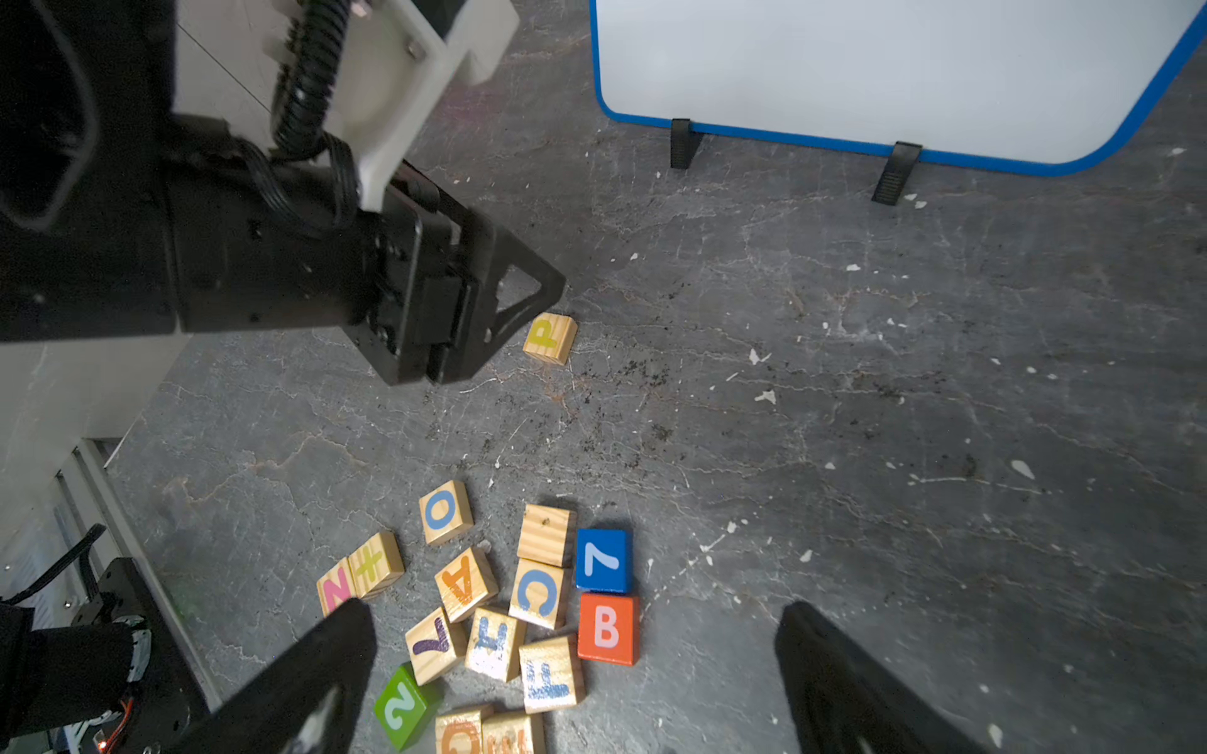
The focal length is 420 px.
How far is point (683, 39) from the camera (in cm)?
27.6
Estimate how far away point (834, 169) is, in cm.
27.6
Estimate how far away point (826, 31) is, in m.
0.231
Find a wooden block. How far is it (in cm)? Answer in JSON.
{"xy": [437, 637], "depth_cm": 25.3}
